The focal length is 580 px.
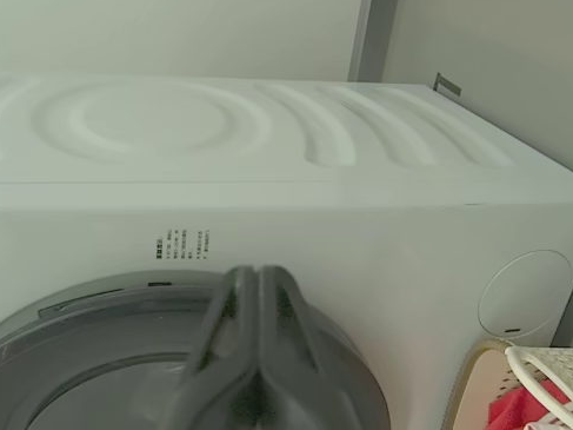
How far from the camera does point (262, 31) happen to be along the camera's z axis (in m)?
0.95

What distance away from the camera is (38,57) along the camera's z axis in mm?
867

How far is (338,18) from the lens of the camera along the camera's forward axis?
0.97m

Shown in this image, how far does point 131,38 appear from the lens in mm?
895
